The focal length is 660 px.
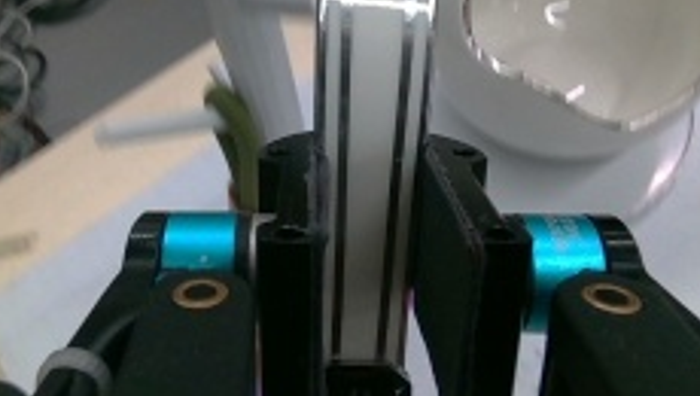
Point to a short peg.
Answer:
(153,123)

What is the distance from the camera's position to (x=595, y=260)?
0.081 meters

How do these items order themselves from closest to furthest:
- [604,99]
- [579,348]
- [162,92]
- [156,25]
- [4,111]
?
[579,348] < [604,99] < [162,92] < [4,111] < [156,25]

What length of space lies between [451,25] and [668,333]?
0.777 feet

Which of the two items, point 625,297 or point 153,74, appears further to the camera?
point 153,74

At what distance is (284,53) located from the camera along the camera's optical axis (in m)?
0.195

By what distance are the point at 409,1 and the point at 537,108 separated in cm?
20.5

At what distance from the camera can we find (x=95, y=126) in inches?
16.23

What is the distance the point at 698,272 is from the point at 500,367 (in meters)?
0.279

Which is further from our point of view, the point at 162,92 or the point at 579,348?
the point at 162,92

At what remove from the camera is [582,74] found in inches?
14.03

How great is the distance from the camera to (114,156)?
0.403 metres

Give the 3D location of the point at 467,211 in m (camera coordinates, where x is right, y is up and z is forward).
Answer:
(0.015, -0.002, 0.086)

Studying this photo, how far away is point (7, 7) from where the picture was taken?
4.447 feet

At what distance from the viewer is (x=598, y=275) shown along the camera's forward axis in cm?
7.7

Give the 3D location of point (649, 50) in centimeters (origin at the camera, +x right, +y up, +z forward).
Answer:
(15.1, 7.5, 34.0)

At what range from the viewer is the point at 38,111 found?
1.232 metres

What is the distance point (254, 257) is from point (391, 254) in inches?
1.03
